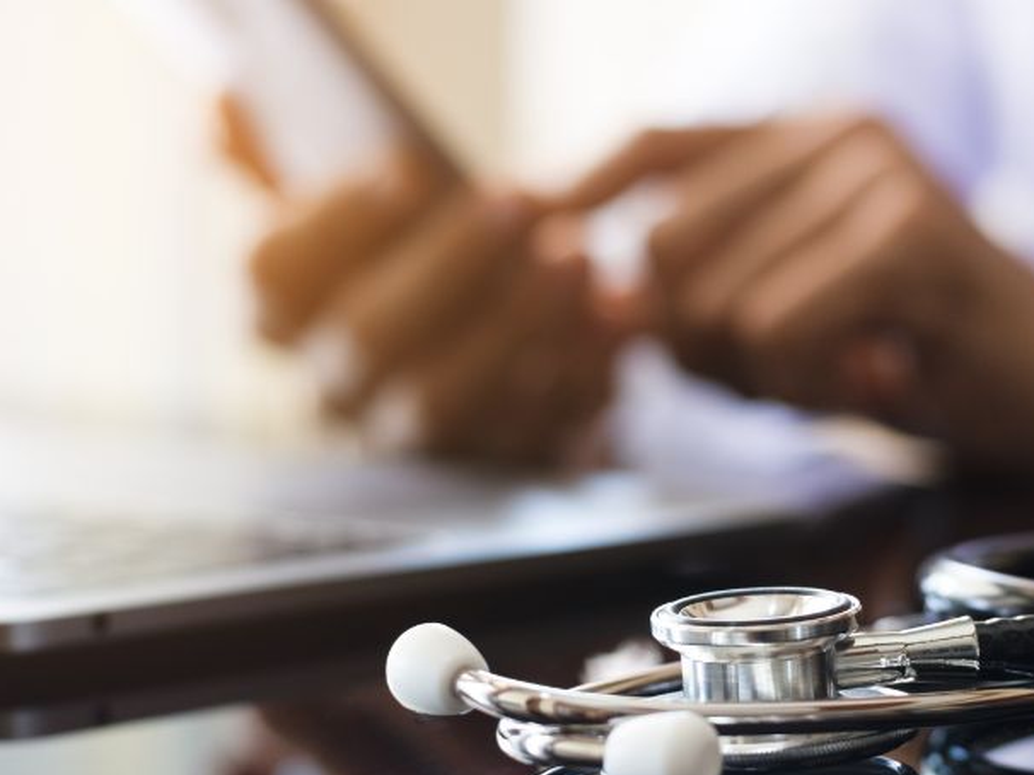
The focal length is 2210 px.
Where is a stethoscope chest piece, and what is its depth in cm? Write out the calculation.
Position in the image: (756, 642)
Edge pixels: (659, 642), (857, 629)
Size in pixels = √((857 - 659)² + (642 - 629)²) = 198 px
True size ≈ 4.2 cm
Distance from the camera = focal length × true size / size in pixels = 2210 × 4.2 / 198 = 46.9 cm
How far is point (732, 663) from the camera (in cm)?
46.7
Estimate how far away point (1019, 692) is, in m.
0.481
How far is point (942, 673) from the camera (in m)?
0.485
